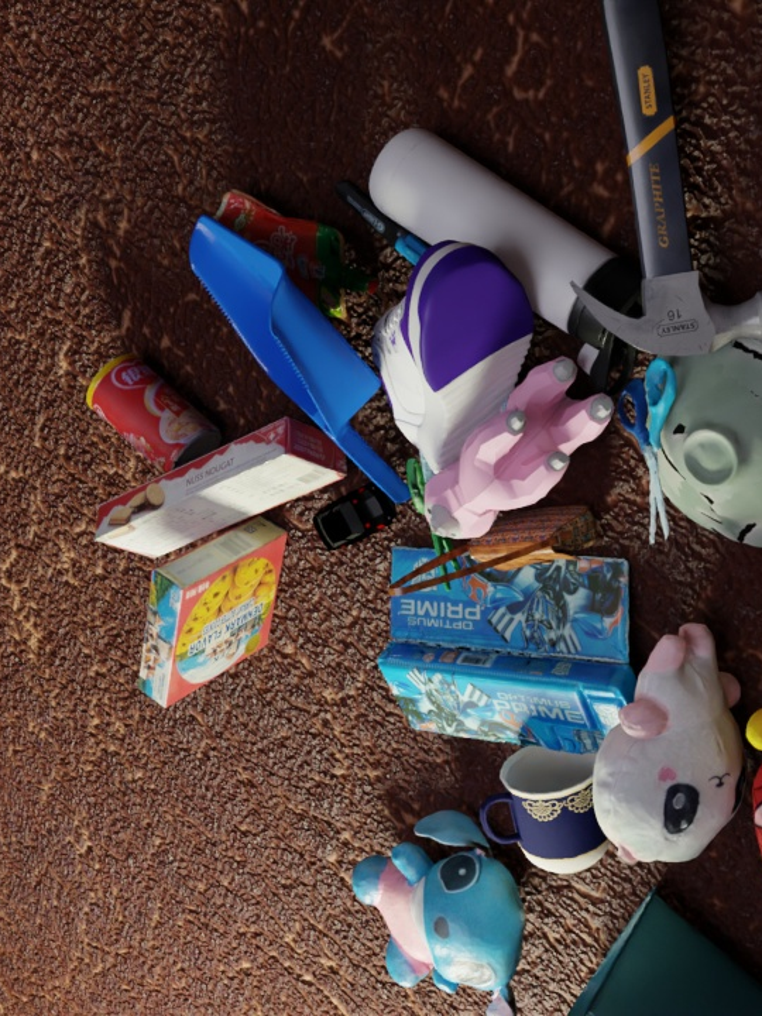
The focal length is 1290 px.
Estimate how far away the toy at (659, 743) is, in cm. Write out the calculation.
Edge pixels: (682, 624), (682, 861)
Real size across the view: about 17.6 cm
Size in pixels = 861 - 624 = 237 px
Depth = focal length * real size / size in pixels = 1290 * 17.6 / 237 = 95.8 cm
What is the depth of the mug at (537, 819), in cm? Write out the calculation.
Edge pixels: (478, 819), (597, 819)
Real size across the view: about 9.9 cm
Size in pixels = 597 - 478 = 119 px
Depth = focal length * real size / size in pixels = 1290 * 9.9 / 119 = 107.3 cm
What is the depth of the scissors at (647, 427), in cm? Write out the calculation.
Edge pixels: (656, 357), (648, 540)
Real size across the view: about 12.8 cm
Size in pixels = sqrt((656 - 648)^2 + (540 - 357)^2) = 183 px
Depth = focal length * real size / size in pixels = 1290 * 12.8 / 183 = 90.2 cm
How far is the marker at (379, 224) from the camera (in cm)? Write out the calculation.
Edge pixels: (335, 187), (422, 256)
Real size across the view: about 8.7 cm
Size in pixels = sqrt((422 - 335)^2 + (256 - 187)^2) = 111 px
Depth = focal length * real size / size in pixels = 1290 * 8.7 / 111 = 101.1 cm
